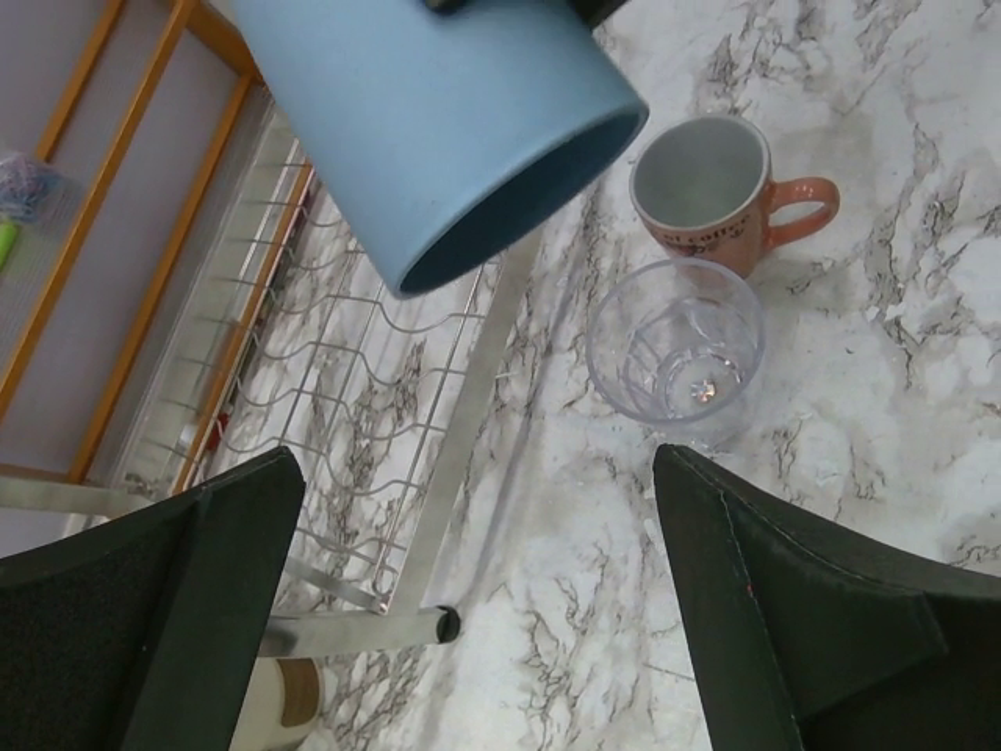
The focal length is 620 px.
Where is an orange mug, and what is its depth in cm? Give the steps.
Pixel: (707, 196)
Edges: (649, 143), (788, 243)
Apparent size = √((788 - 649)² + (243 - 143)²) = 171 px
Real size ≈ 9.4 cm
Depth = focal length · real size / apparent size = 620 · 9.4 / 171 = 34.1 cm
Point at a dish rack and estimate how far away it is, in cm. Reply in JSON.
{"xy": [329, 368], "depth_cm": 51.1}
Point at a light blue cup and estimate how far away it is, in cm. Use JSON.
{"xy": [454, 129], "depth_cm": 12.2}
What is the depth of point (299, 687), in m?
0.398
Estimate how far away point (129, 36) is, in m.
0.564
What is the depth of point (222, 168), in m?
0.670
